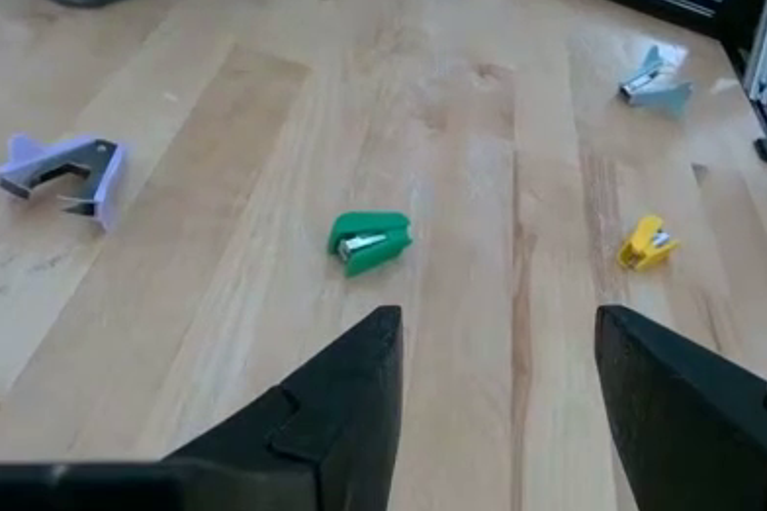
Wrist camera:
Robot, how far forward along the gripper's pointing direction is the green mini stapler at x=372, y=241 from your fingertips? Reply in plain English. Approximately 18.2 cm.
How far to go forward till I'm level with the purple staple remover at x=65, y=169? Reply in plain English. Roughly 16.9 cm.
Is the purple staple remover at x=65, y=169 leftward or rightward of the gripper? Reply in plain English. Left, I think.
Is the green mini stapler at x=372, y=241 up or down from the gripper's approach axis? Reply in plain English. Move the gripper down.
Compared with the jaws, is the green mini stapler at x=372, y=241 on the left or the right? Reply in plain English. Hmm, left.
